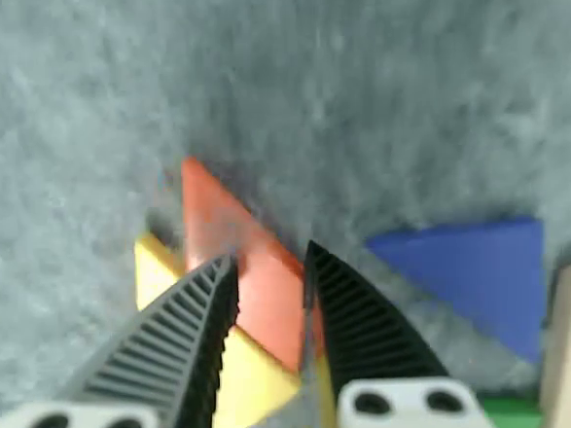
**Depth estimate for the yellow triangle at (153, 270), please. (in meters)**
0.123

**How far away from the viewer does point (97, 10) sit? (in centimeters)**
10.3

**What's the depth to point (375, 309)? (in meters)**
0.099

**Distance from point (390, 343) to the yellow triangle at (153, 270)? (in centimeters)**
6.7

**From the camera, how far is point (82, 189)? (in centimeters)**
11.9

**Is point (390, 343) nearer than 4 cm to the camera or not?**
No.

